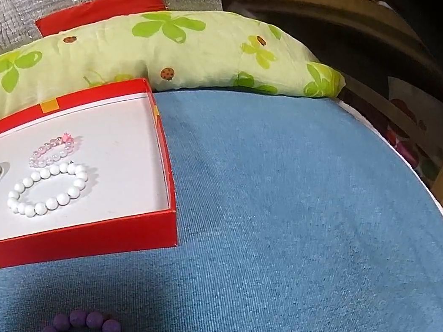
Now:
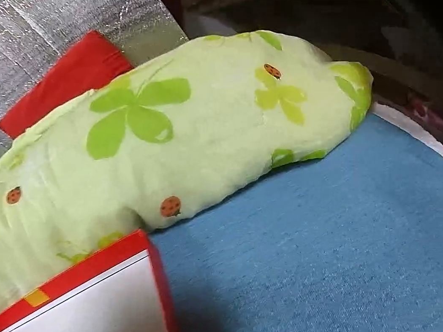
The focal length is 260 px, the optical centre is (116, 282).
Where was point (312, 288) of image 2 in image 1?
[242, 123]
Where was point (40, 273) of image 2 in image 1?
[63, 87]
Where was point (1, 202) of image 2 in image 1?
[57, 41]
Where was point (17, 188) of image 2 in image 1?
[74, 37]
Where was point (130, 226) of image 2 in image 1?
[139, 74]
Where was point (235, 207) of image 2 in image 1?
[206, 93]
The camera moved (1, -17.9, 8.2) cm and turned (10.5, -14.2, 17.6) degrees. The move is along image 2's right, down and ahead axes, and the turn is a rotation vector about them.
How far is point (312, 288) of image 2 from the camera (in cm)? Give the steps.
In image 1: (242, 123)
Lens distortion: too large to triangulate
Depth by eye ≈ 13.2 cm
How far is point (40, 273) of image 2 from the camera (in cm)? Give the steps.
In image 1: (63, 87)
Lens distortion: too large to triangulate
Depth by eye ≈ 25.4 cm
